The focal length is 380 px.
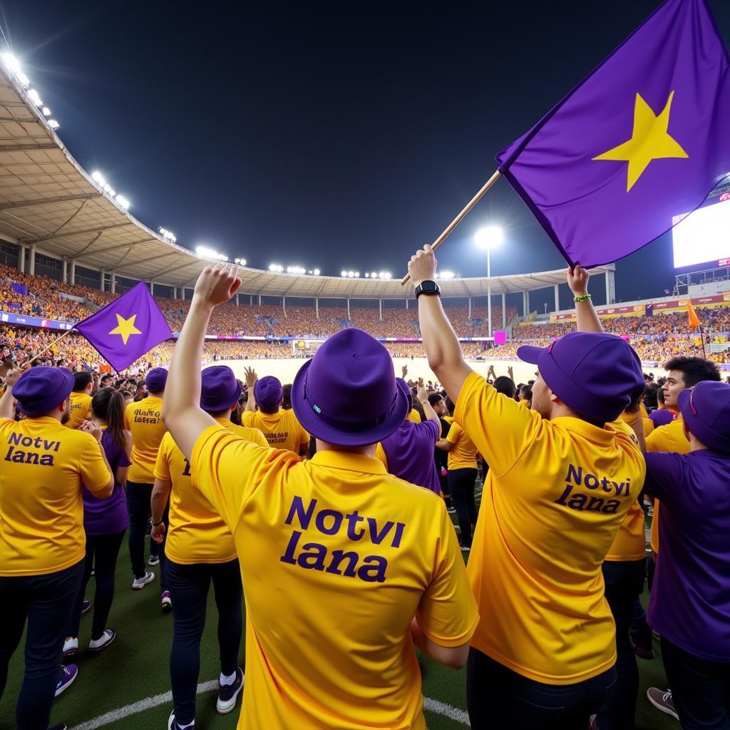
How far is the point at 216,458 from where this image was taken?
1.10 metres

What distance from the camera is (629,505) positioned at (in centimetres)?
136

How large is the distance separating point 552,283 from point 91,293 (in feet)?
160

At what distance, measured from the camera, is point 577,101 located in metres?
2.60

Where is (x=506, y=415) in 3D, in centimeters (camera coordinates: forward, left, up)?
(130, -49, -18)

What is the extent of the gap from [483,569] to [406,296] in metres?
53.0

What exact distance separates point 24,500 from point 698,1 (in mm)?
5163

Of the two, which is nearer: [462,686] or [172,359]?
[172,359]

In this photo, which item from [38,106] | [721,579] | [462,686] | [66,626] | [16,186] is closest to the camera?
[721,579]

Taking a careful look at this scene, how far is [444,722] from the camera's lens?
93.7 inches

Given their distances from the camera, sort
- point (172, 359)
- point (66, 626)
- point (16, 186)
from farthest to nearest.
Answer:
point (16, 186)
point (66, 626)
point (172, 359)

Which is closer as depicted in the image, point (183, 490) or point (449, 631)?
point (449, 631)

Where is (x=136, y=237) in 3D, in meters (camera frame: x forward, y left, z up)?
(26.98, 16.43, 9.20)

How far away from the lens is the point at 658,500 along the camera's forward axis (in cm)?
181

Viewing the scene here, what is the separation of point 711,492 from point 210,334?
42626 millimetres

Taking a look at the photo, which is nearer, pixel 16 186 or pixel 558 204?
pixel 558 204

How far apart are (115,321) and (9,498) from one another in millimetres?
4968

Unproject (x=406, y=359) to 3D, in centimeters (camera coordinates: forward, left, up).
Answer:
(4138, -460, 59)

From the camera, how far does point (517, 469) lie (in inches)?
50.4

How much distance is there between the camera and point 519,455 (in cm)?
128

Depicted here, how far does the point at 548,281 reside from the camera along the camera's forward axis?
153ft

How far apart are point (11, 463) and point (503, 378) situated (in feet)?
15.5

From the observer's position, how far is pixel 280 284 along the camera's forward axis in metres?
45.4
